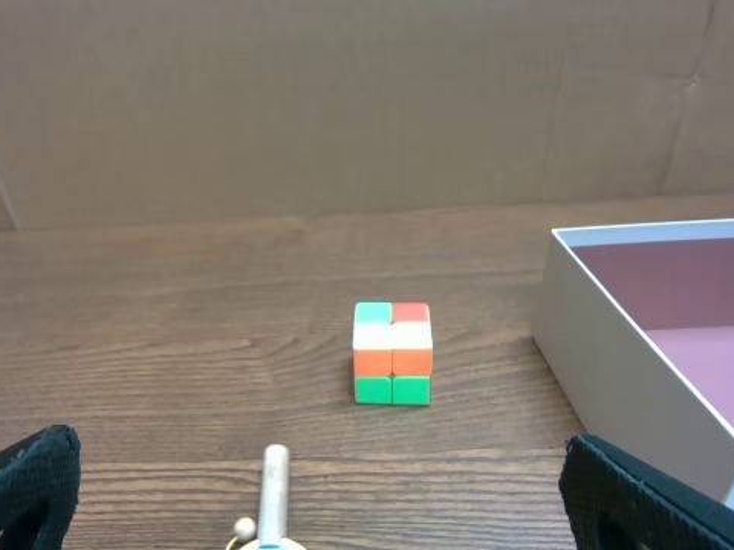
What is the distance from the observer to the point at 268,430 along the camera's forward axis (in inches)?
12.40

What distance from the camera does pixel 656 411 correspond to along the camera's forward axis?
24.9 centimetres

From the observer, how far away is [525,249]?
1.698ft

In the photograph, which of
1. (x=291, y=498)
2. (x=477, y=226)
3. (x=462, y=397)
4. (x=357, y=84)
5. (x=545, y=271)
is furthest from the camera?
(x=477, y=226)

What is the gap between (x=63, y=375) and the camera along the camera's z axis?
362 millimetres

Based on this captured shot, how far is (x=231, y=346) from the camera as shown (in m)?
0.39

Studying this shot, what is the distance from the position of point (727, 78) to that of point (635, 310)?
13.59 inches

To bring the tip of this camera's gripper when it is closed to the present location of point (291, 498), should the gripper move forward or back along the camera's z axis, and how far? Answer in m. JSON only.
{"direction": "forward", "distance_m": 0.177}

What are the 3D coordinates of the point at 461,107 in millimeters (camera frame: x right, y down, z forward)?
(101, -183, 552)

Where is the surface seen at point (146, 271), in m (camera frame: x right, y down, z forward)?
(-0.230, -0.004, 0.499)

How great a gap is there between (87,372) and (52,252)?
0.835 ft

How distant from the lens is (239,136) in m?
0.55

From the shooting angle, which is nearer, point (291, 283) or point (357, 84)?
point (291, 283)

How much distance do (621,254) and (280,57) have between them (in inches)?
14.71

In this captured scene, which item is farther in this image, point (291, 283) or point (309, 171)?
point (309, 171)

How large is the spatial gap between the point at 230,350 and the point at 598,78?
18.63 inches

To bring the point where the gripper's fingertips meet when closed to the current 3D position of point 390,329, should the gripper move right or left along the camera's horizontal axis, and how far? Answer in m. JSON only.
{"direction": "right", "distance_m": 0.024}

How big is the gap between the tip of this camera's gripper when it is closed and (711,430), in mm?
190

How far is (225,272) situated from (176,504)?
264 mm

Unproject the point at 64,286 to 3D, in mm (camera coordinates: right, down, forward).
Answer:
(-307, 12, 479)

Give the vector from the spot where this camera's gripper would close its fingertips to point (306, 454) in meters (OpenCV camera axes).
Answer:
(-0.028, 0.075, 0.203)

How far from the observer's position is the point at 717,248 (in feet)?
1.20

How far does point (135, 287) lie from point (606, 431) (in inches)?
16.26

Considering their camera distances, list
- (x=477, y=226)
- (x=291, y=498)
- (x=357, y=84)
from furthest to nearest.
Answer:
(x=477, y=226) → (x=357, y=84) → (x=291, y=498)

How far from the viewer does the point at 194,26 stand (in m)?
0.49

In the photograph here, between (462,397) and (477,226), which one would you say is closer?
(462,397)

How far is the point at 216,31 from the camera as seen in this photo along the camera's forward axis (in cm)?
49.4
